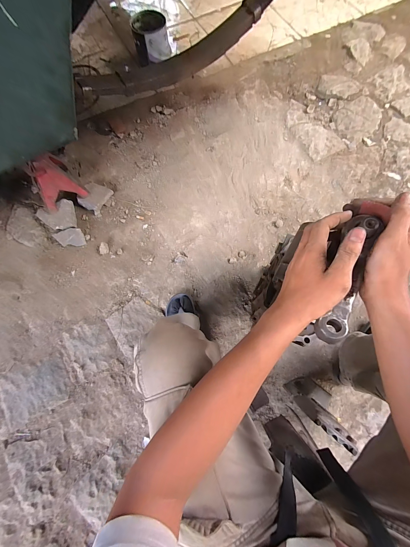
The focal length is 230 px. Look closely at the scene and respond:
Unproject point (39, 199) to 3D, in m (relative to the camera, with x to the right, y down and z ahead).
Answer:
(-0.644, -0.289, 0.883)

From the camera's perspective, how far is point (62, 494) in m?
0.637

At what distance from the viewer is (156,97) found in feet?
3.336

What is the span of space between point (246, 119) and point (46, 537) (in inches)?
61.25

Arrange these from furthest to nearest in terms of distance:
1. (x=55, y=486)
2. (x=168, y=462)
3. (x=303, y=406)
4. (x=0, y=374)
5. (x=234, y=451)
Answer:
(x=0, y=374) → (x=55, y=486) → (x=303, y=406) → (x=234, y=451) → (x=168, y=462)

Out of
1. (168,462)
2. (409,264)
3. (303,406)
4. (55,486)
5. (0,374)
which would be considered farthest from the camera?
(0,374)

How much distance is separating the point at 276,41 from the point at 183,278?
1276mm

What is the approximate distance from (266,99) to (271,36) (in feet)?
1.388

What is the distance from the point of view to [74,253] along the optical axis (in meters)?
0.849

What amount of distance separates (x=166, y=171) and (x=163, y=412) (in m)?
0.883

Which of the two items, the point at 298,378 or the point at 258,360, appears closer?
the point at 258,360

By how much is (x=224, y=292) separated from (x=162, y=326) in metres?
0.478

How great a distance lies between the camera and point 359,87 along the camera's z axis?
1050mm

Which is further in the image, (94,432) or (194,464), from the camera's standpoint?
(94,432)

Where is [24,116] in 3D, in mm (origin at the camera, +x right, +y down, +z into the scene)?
(-206, -178, 259)

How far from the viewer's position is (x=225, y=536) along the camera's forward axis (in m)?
0.267

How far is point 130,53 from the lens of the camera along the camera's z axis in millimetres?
1108

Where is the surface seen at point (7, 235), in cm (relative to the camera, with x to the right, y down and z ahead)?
(-73.8, -14.1, 84.9)

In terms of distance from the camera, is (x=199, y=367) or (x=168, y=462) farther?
(x=199, y=367)

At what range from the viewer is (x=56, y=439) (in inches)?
26.53

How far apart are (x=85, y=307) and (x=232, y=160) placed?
813 mm

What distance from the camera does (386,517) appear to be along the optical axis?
1.001 ft

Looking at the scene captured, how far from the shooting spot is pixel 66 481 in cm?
64.6
